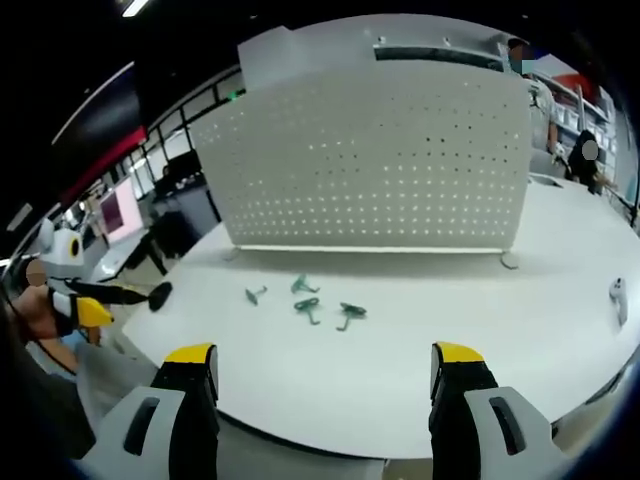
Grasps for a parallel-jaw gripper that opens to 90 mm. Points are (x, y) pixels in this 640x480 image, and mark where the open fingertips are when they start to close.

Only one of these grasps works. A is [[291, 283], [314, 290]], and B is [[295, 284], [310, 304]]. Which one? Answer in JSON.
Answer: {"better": "A", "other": "blocked"}

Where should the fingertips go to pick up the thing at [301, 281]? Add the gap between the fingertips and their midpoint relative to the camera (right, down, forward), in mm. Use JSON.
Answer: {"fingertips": [[295, 277], [309, 295]], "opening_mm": 64, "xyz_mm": [-40, 72, 398]}

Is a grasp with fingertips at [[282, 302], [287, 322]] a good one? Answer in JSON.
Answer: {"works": false, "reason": "misses"}

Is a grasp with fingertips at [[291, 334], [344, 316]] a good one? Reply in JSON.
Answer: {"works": false, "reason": "misses"}

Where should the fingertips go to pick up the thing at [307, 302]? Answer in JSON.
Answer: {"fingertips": [[284, 314], [330, 296]]}

